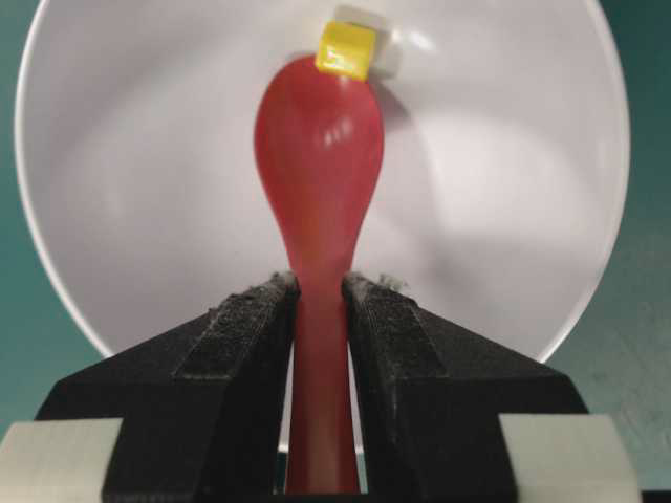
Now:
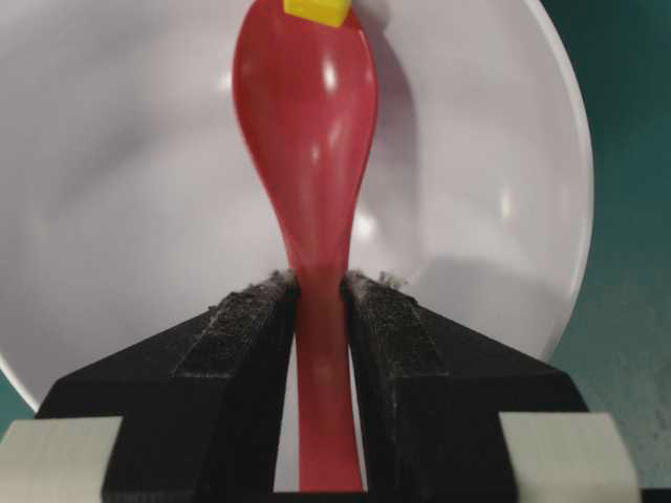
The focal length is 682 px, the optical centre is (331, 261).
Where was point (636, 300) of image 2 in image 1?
[663, 253]
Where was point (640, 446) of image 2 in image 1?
[661, 389]
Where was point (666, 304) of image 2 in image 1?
out of view
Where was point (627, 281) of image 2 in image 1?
[655, 236]
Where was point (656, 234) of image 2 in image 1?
out of view
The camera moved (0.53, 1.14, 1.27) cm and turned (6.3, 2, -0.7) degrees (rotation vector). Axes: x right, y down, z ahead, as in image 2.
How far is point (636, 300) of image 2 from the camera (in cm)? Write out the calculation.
In image 1: (663, 253)
Lens distortion: small
Corrected for the turn = (663, 253) rotated by (-6.3, -2, 0.7) degrees = (635, 332)
Parallax in y = 332 - 300 = 32 px
Pixels from centre = 332 - 261 = 71 px
Depth = (focal length * move down - pixels from centre * move ahead) / parallax = (682 * 1.14 - 71 * 1.27) / 32 = (777.48 - 90.17) / 32 = 687.31 / 32 = 21.5 cm
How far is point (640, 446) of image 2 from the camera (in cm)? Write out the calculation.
In image 1: (661, 389)
Lens distortion: small
Corrected for the turn = (661, 389) rotated by (-6.3, -2, 0.7) degrees = (639, 470)
Parallax in y = 470 - 446 = 24 px
Pixels from centre = 470 - 261 = 209 px
Depth = (focal length * move down - pixels from centre * move ahead) / parallax = (682 * 1.14 - 209 * 1.27) / 24 = (777.48 - 265.43) / 24 = 512.05 / 24 = 21.3 cm
